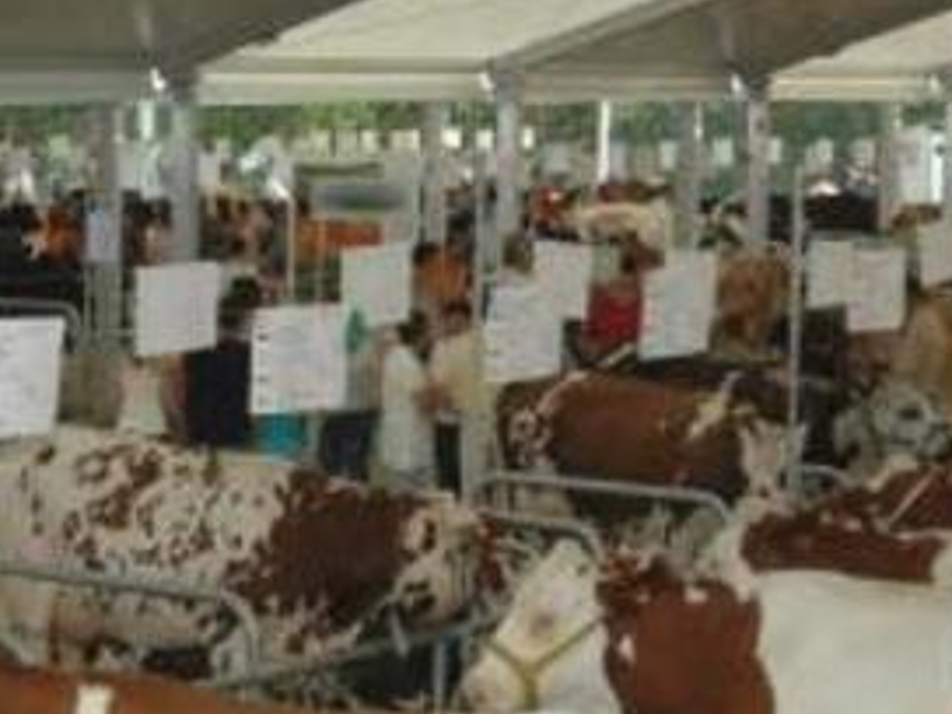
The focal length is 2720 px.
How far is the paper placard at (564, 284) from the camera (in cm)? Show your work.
Edges: (563, 241), (563, 317)
Actual size: about 35.2 cm
Size in the image = 317 - 241 = 76 px
Depth = focal length * actual size / size in the image = 2720 * 35.2 / 76 = 1259.8 cm
